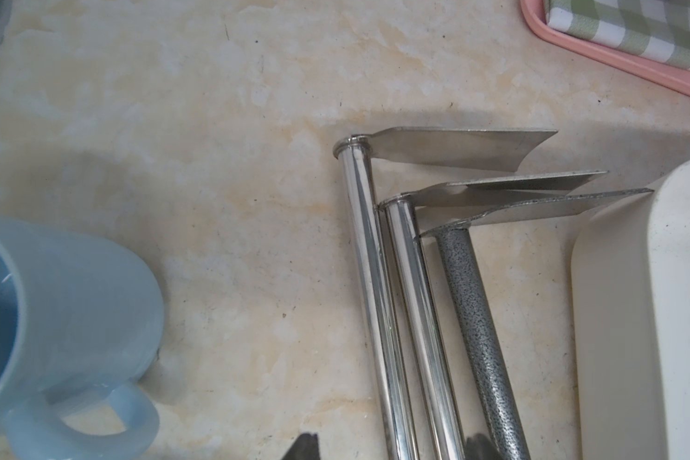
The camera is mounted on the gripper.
The green checked cloth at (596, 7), relative to the gripper: left side or right side?
A: left
B: right
B: right
In this wrist-cam shot, is the blue mug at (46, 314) on the left or the right side of the fingers?
A: right
B: left
B: left
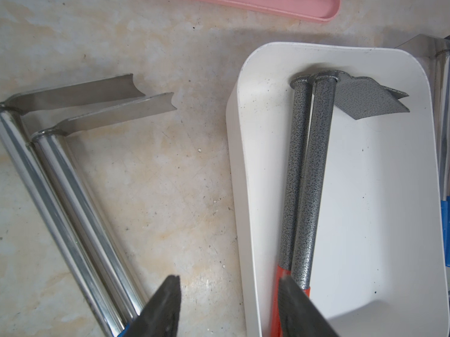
The pink tray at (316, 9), relative to the gripper: left side or right side?
A: left
B: right
B: right
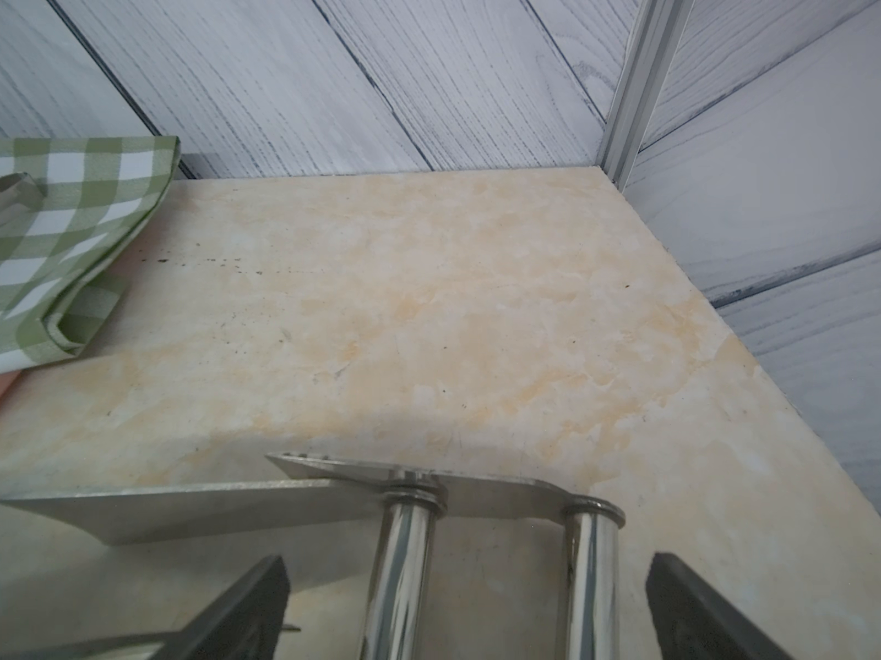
The green checked cloth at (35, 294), relative to the gripper: left side or right side?
A: left
B: right
A: left
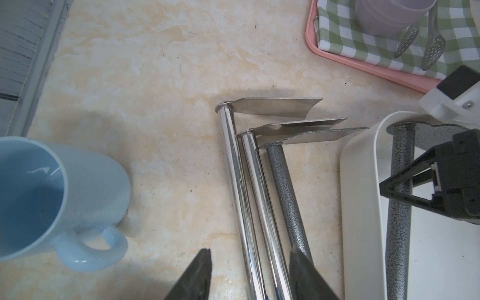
The pink tray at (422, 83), relative to the gripper: left side or right side?
A: left
B: right
B: right
